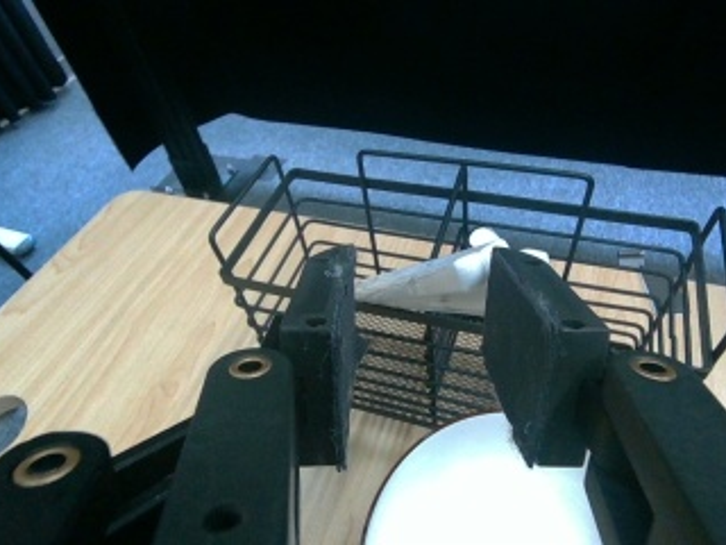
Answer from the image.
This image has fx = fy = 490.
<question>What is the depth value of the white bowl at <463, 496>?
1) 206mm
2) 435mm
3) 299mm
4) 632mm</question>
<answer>1) 206mm</answer>
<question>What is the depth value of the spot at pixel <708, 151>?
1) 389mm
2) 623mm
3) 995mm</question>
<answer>3) 995mm</answer>
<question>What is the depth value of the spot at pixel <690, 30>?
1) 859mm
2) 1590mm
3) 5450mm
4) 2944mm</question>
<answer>1) 859mm</answer>
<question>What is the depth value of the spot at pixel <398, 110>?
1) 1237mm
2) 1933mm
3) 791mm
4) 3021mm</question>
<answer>1) 1237mm</answer>
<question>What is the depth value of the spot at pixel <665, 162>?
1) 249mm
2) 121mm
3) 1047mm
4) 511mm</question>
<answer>3) 1047mm</answer>
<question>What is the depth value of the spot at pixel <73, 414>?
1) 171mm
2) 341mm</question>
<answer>2) 341mm</answer>
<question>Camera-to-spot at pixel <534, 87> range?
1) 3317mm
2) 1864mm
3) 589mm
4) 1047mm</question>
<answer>4) 1047mm</answer>
